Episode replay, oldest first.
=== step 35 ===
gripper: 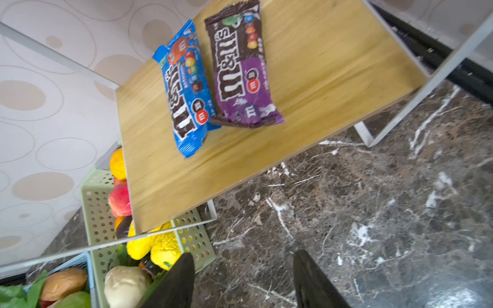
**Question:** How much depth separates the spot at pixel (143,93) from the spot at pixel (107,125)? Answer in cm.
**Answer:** 19.6 cm

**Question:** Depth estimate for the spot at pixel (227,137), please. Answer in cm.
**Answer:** 18.0 cm

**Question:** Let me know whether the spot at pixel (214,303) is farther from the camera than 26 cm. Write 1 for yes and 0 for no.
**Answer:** 1

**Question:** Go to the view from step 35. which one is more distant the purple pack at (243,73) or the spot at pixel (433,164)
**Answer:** the spot at pixel (433,164)

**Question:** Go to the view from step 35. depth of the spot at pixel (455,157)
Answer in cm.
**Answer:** 23.2 cm

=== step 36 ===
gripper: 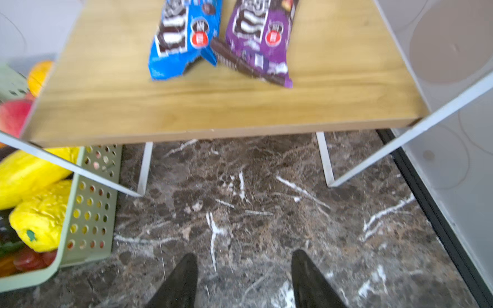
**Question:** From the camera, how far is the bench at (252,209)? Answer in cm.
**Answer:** 26.6 cm

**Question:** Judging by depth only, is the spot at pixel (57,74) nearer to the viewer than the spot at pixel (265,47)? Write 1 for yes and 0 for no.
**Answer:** 0

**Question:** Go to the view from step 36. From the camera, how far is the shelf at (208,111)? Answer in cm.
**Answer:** 13.5 cm

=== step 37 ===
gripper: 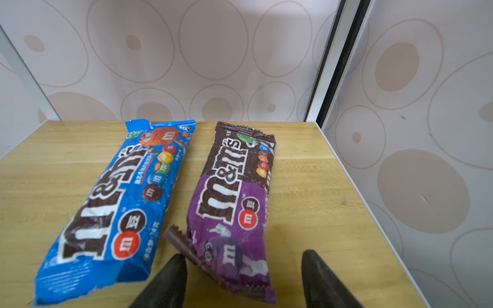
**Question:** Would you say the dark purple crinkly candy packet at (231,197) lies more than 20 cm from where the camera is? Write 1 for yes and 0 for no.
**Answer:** 0

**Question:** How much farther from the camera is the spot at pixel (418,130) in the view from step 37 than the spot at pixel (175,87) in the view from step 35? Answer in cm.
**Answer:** 5.2 cm

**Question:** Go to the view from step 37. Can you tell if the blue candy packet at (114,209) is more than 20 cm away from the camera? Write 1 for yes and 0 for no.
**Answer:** 0

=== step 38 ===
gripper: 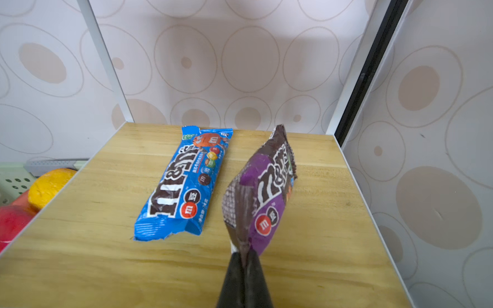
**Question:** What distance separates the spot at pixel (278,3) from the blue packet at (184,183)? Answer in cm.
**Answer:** 28.9 cm

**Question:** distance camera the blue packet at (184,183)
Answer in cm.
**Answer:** 15.7 cm

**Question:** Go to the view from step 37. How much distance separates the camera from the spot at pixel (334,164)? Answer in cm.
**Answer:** 17.3 cm

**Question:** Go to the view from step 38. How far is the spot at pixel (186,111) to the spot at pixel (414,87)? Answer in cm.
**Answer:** 38.6 cm

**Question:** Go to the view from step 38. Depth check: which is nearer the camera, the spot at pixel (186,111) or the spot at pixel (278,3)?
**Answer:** the spot at pixel (278,3)

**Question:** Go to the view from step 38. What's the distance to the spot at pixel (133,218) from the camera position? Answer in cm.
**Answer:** 15.7 cm

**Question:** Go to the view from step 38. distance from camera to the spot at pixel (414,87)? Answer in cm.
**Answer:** 28.0 cm

